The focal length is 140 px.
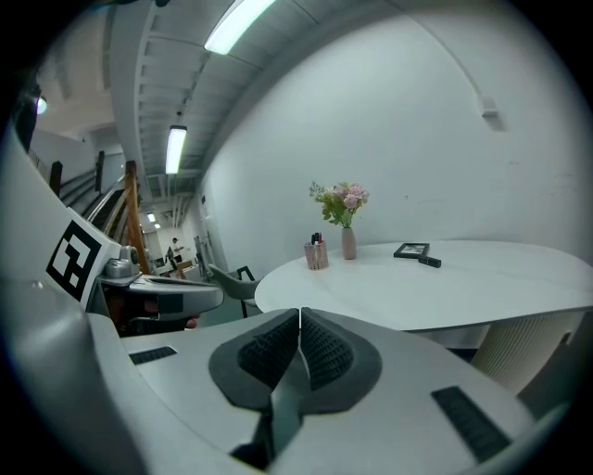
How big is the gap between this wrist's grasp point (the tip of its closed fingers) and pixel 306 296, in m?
0.294

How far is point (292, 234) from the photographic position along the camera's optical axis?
3.852 ft

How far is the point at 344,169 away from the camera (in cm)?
78.8

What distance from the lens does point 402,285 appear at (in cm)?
30.8

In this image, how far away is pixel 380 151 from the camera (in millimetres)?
633

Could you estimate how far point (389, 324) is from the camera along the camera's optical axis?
20.6 centimetres

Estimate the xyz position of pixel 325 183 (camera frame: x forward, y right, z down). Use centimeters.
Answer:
(88.9, 17.9, -35.2)

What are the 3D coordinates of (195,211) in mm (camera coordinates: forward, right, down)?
(3641, -3105, -760)

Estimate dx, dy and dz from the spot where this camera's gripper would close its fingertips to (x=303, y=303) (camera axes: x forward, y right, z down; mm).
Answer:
(237, 19, 123)

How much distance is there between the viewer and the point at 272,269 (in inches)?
57.71

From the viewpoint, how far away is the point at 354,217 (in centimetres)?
81.6

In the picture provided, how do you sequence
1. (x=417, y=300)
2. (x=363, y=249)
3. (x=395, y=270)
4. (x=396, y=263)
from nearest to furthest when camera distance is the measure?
(x=417, y=300)
(x=395, y=270)
(x=396, y=263)
(x=363, y=249)

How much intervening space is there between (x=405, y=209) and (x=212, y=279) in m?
4.230

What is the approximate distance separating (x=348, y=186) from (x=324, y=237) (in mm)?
496

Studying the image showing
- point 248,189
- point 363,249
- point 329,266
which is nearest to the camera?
point 329,266

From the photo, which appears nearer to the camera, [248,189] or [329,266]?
[329,266]

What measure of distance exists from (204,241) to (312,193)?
13.020ft

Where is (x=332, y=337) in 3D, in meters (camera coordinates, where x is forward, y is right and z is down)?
(0.071, 0.020, 0.060)

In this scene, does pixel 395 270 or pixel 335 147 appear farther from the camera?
pixel 335 147

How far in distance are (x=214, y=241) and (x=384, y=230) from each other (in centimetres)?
315.2

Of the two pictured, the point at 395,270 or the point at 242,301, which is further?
the point at 242,301

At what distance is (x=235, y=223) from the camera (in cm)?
185.6

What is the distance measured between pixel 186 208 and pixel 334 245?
5789mm

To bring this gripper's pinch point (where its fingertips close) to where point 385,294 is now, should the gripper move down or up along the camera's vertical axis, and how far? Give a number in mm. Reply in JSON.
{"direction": "down", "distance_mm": 90}

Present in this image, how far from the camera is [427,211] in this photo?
54.7 centimetres

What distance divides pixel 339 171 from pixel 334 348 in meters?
0.912

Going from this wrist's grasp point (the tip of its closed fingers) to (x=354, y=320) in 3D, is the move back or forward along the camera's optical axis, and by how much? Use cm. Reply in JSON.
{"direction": "back", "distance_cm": 2.2}
